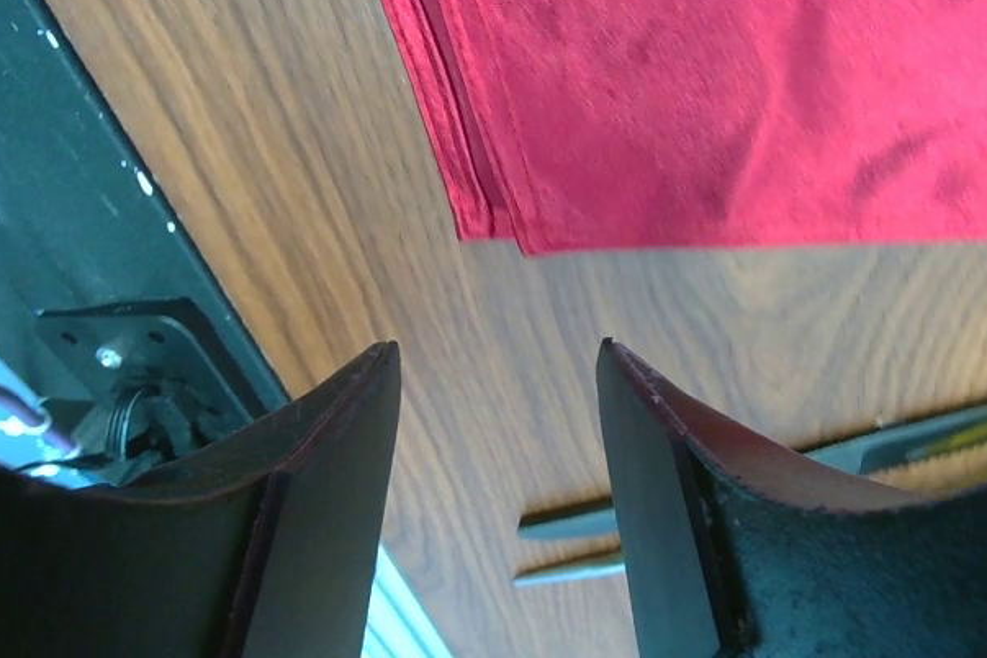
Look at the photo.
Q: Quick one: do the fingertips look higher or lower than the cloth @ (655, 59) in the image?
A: Lower
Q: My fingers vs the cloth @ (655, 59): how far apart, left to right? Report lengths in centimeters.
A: 3.3 cm right
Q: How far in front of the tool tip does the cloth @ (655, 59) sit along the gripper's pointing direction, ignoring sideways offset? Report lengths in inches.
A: Approx. 1.5 in
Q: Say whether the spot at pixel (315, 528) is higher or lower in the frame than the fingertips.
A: Lower
